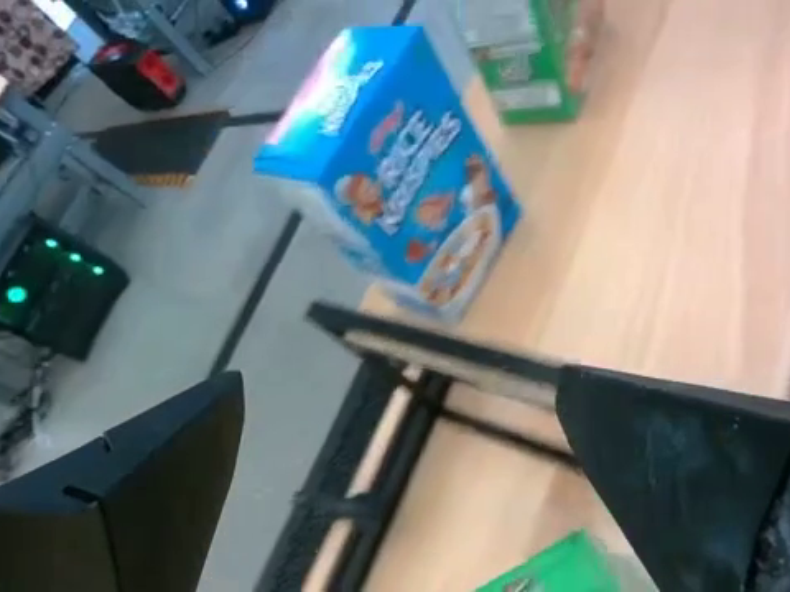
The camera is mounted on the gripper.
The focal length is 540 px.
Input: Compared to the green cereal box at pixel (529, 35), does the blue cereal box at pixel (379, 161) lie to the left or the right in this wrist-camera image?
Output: left
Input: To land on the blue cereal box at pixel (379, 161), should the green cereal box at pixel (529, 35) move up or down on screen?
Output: down
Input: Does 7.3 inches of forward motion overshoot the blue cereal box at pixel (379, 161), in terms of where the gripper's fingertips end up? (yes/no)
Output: yes
